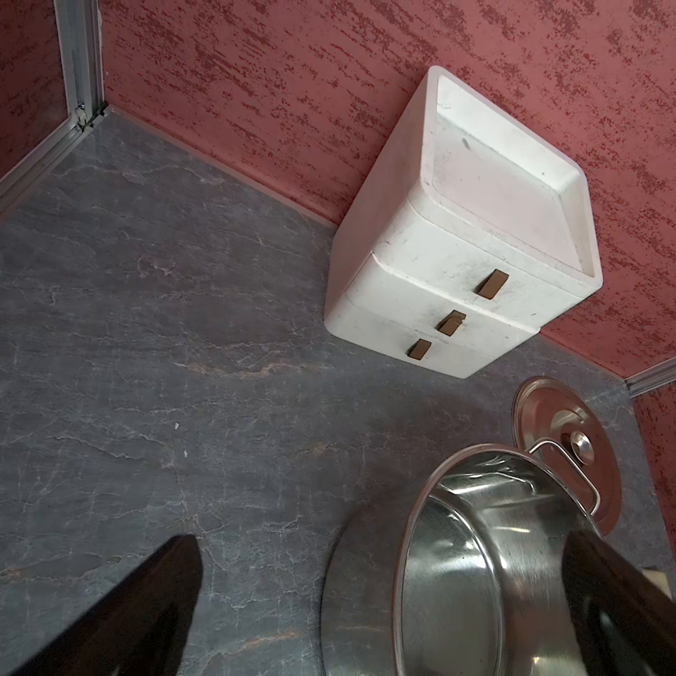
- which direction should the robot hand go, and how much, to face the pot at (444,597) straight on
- 7.4 cm to the right, 37.9 cm down
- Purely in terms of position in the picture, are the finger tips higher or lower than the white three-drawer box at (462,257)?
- lower
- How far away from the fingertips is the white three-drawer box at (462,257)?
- 35.7 cm
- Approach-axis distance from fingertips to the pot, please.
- 21.1 cm
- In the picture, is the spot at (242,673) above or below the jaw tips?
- below
